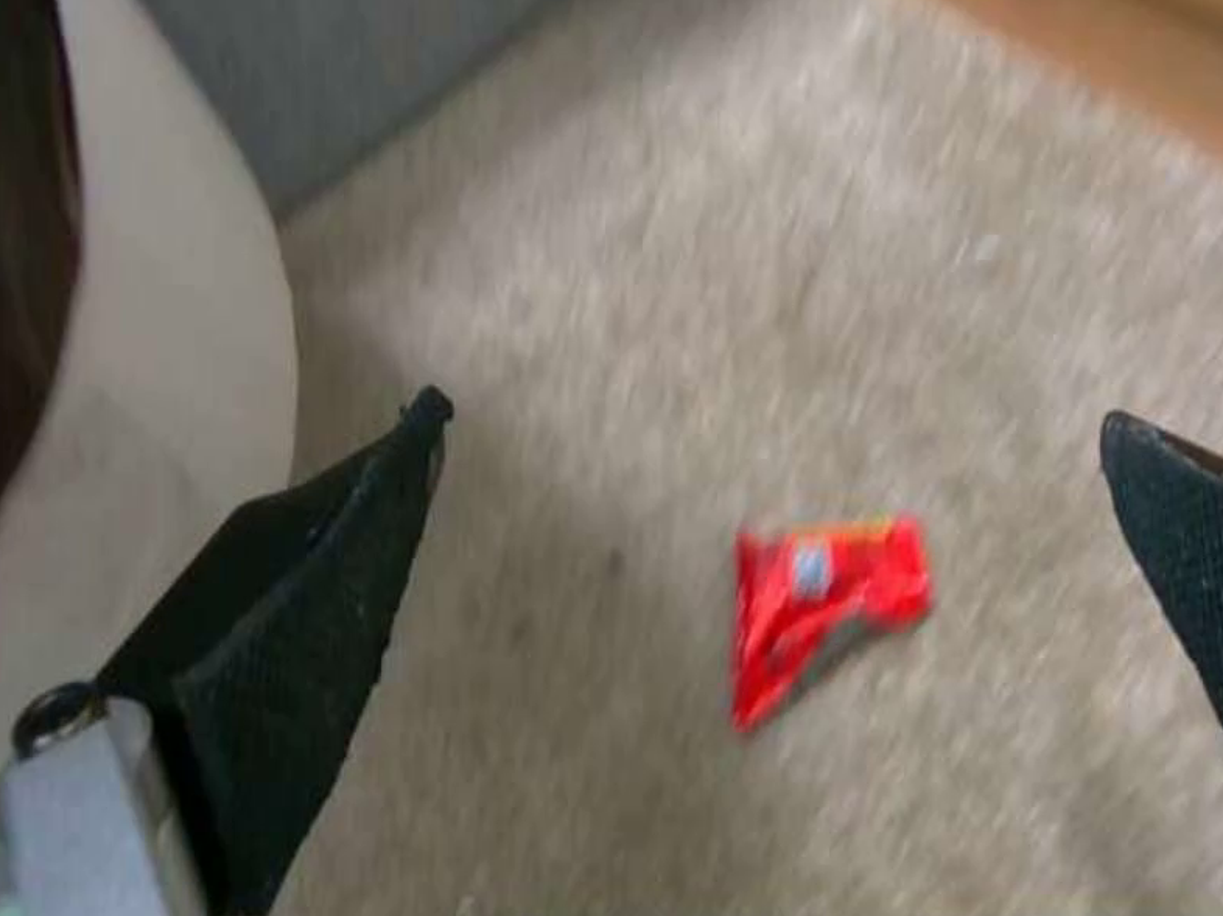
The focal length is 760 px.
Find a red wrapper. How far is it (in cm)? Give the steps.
Position in the image: (819, 605)
Endpoints: (734, 633), (926, 612)
Apparent size = √((926 − 734)² + (633 − 612)²) = 193 px
Physical size ≈ 6.7 cm
Depth = focal length × physical size ÷ apparent size = 760 × 6.7 ÷ 193 = 26.4 cm
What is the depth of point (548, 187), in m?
0.388
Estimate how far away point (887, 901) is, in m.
0.223
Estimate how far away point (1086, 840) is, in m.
0.227
